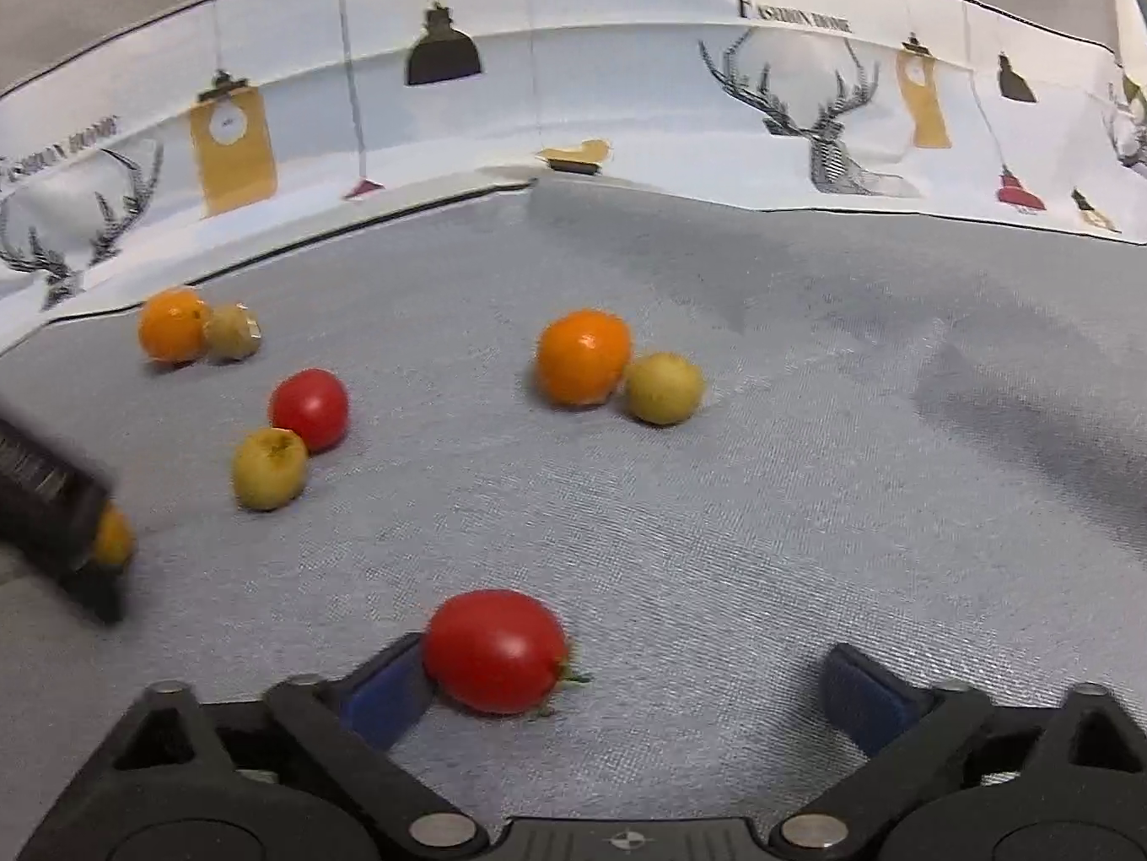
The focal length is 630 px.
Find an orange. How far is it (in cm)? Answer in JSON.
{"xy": [582, 349], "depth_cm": 21.5}
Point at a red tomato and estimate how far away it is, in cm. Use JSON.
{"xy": [492, 647], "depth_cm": 11.8}
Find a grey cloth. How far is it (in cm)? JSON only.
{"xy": [1022, 463], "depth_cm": 19.9}
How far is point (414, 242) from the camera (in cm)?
30.4
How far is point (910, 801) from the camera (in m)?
0.061
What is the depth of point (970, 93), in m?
0.484
